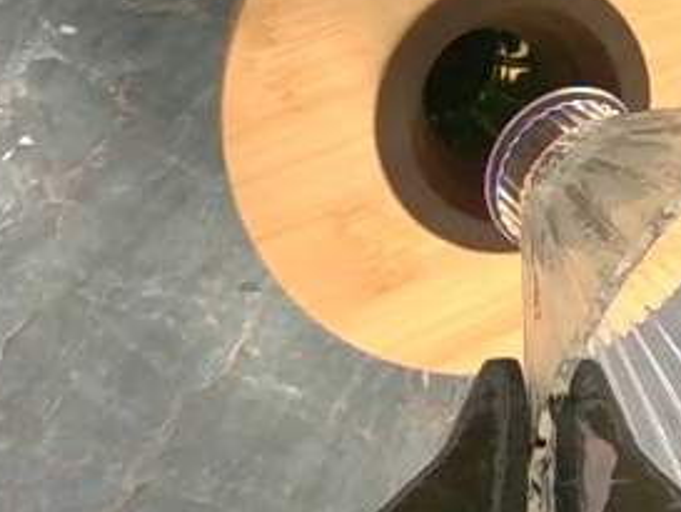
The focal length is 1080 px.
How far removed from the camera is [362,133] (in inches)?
8.61

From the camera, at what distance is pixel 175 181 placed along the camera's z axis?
1.031 feet

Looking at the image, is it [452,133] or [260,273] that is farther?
[260,273]

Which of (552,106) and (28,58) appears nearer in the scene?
(552,106)

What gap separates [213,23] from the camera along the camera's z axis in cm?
30.0

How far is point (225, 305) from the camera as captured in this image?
331mm

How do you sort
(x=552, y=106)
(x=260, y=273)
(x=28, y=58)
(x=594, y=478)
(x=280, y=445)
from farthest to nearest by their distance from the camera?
(x=280, y=445) → (x=260, y=273) → (x=28, y=58) → (x=552, y=106) → (x=594, y=478)

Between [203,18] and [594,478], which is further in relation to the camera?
[203,18]

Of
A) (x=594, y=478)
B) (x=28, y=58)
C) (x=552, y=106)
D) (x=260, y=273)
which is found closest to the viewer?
(x=594, y=478)

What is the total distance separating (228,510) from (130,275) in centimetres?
8.6

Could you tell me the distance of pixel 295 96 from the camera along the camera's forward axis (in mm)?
214

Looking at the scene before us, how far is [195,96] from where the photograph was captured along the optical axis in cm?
30.7

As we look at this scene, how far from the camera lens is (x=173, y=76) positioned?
0.995 ft

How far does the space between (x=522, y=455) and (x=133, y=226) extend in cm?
22.6

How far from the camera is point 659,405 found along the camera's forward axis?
0.591ft

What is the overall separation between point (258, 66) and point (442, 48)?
0.036 m

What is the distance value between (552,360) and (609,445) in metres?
0.020

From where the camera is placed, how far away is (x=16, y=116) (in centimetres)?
30.0

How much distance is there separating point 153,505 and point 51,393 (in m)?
0.049

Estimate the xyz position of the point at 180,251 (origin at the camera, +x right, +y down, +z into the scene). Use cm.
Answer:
(-4.4, -0.2, 32.2)

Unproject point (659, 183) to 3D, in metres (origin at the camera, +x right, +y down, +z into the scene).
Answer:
(0.035, -0.008, 0.115)

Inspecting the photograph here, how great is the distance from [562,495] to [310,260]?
0.137 meters

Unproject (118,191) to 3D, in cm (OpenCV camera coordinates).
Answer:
(-5.9, -1.8, 31.2)
